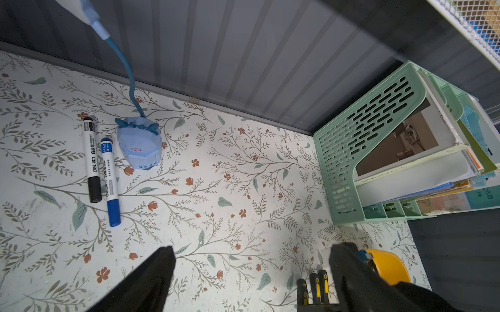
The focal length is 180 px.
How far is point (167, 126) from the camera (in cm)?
37.2
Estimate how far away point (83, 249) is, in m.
0.250
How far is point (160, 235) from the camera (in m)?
0.293
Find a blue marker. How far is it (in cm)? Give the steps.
Position in the image: (106, 143)
Endpoints: (105, 138), (115, 225)
Apparent size = √((115 − 105)² + (225 − 138)²) = 88 px
Actual size ≈ 14.0 cm
Distance = focal length × actual size / apparent size = 180 × 14.0 / 88 = 28.6 cm
